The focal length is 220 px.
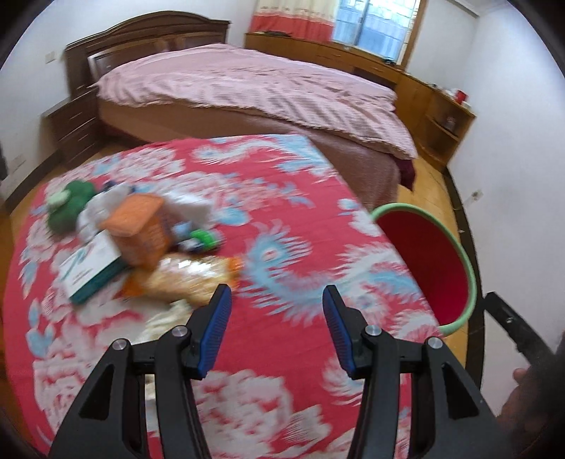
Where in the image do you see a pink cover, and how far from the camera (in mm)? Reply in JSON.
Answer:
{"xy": [254, 91], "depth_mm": 729}

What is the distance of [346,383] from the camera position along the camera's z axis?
5.88 inches

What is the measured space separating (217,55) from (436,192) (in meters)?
2.326

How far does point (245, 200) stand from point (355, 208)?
15.1 centimetres

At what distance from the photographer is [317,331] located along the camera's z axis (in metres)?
0.178

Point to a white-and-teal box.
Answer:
[88,268]

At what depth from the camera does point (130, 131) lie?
3.241ft

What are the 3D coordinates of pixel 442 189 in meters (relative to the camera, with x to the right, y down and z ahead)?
(1.543, -0.425, 1.608)

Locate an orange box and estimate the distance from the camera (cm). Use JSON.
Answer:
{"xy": [140, 231], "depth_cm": 13.7}

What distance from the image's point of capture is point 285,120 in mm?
688

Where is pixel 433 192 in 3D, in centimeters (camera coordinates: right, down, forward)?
(131.2, -34.9, 149.9)

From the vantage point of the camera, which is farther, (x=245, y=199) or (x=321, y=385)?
(x=245, y=199)

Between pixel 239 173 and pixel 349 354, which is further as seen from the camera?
pixel 239 173

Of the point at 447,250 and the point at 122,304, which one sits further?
the point at 447,250

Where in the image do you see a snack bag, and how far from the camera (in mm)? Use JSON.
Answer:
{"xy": [187, 279], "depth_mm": 168}

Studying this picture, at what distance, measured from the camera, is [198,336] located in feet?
0.242

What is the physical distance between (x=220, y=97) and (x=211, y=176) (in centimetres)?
66.5

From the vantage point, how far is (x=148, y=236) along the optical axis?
0.148 meters

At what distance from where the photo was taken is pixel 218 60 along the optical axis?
4.237ft

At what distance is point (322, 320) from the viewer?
0.608 ft

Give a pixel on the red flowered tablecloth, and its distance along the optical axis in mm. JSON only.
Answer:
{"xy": [290, 371], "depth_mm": 153}

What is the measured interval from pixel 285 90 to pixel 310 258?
80.2cm
